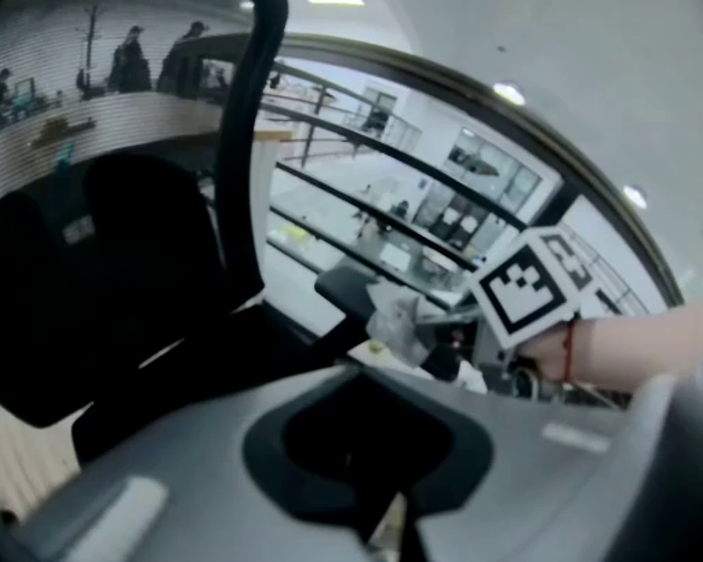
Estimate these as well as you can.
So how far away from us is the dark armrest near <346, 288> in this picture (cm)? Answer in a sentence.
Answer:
The dark armrest near <346, 288> appears at a camera distance of 30.1 cm.
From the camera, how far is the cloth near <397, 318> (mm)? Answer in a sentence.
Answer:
Looking through the camera, the cloth near <397, 318> is about 282 mm away.
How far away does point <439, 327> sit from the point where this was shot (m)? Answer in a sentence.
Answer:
From where the picture was taken, point <439, 327> is about 0.220 m away.
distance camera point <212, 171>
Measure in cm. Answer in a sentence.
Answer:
Along the camera's viewing axis, point <212, 171> is 21.7 cm out.
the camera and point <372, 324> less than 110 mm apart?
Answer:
No.
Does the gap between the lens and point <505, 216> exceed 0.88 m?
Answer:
No.
